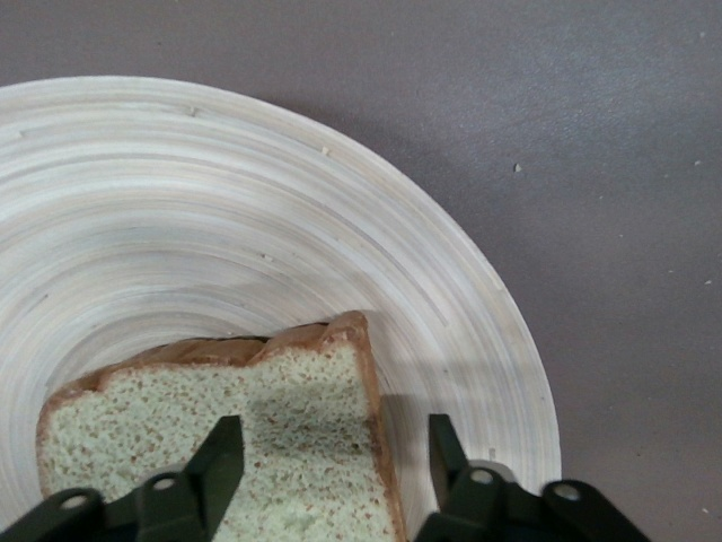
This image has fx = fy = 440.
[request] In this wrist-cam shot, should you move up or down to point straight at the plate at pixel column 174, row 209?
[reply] up
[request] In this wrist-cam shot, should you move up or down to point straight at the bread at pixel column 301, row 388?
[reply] up
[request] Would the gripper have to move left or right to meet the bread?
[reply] left
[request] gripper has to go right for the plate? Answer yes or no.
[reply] no
